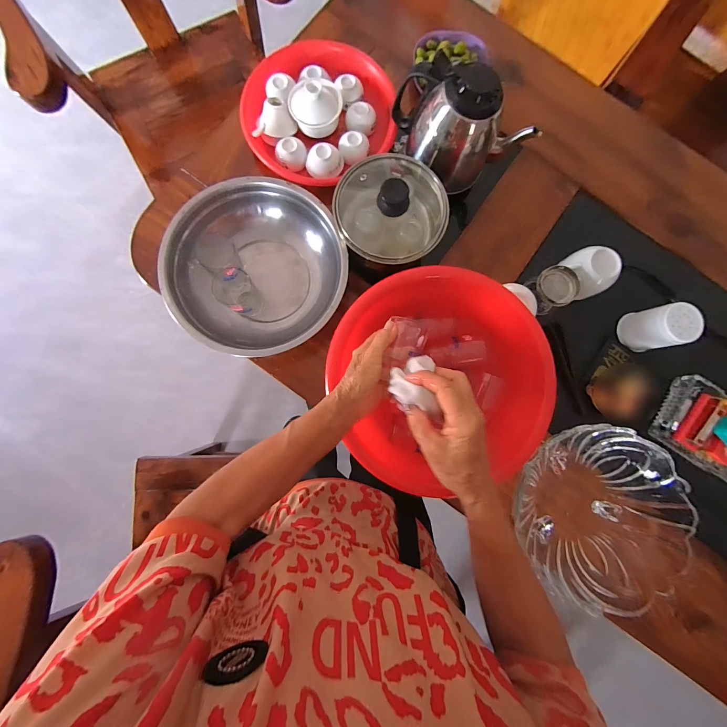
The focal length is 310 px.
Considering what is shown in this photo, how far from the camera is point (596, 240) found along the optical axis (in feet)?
1.841

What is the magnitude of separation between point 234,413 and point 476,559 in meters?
1.048

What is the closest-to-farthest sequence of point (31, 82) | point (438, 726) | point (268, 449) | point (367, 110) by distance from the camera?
point (438, 726) < point (268, 449) < point (367, 110) < point (31, 82)

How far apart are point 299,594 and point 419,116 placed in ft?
1.987

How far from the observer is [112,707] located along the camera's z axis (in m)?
0.159

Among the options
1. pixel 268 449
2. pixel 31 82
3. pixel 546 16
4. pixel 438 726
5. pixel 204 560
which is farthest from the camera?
pixel 546 16

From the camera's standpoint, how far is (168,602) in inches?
8.44

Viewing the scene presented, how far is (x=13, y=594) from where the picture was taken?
51.4 centimetres

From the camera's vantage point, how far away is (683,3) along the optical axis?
25.95 inches

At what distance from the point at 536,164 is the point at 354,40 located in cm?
39.9

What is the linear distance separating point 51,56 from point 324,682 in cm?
112.9

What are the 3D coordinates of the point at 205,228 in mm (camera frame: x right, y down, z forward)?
(-237, -202, 466)

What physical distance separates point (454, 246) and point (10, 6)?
956mm

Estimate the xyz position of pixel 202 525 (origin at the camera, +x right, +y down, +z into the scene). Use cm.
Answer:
(-14.4, 14.4, 27.7)

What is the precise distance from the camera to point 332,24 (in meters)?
0.558

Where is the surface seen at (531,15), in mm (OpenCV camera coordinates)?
(632, -1310, 1168)

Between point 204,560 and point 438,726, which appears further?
point 204,560

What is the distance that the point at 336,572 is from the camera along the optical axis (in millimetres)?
288

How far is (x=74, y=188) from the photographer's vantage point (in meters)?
1.347

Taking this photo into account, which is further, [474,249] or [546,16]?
[546,16]

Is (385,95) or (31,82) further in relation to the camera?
(31,82)

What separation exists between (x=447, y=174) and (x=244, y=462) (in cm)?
51.8

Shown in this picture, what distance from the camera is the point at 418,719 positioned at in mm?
184
